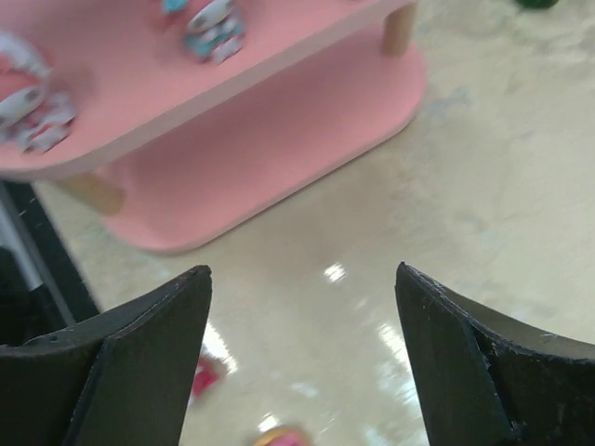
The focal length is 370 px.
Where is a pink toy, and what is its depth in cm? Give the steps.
Position in the image: (38, 115)
Endpoints: (38, 48), (38, 150)
Span in pixels = 150 - 48 = 102 px
Actual span ≈ 5.4 cm
Distance from the camera = focal length × actual span / span in pixels = 370 × 5.4 / 102 = 19.6 cm
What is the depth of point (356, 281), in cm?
35.8
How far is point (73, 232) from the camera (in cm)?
40.9
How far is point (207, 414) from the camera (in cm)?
32.9
